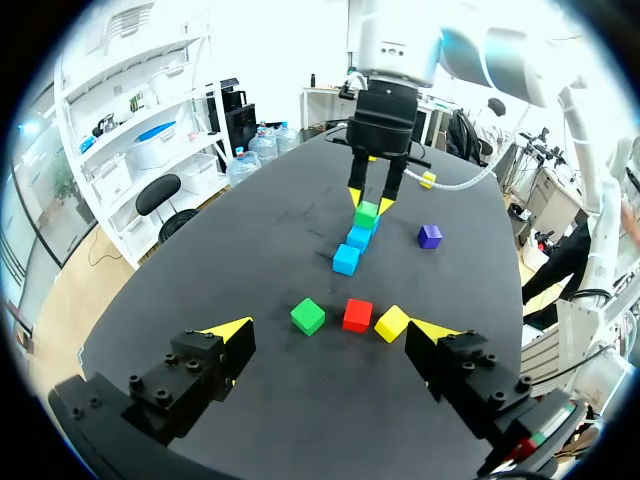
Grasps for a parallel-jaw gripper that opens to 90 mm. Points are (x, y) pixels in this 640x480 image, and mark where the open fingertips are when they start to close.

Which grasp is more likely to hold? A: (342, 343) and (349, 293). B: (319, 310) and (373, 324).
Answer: A

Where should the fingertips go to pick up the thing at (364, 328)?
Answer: [[331, 327], [378, 311]]

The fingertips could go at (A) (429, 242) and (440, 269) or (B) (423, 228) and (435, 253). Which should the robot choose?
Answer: B

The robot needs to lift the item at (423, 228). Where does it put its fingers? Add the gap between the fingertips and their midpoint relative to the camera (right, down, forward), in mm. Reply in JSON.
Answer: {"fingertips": [[413, 229], [442, 251]], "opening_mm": 69, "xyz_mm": [176, -8, 349]}

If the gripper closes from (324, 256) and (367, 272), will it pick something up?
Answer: Yes

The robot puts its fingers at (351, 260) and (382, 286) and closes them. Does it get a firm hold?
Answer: No

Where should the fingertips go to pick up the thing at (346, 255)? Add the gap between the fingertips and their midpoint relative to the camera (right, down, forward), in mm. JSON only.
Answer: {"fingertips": [[329, 258], [362, 269]], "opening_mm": 53, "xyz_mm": [24, 29, 311]}

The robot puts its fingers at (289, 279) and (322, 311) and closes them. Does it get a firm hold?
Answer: No

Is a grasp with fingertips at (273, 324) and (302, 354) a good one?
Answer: No

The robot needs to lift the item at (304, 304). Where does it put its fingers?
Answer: [[290, 304], [328, 337]]

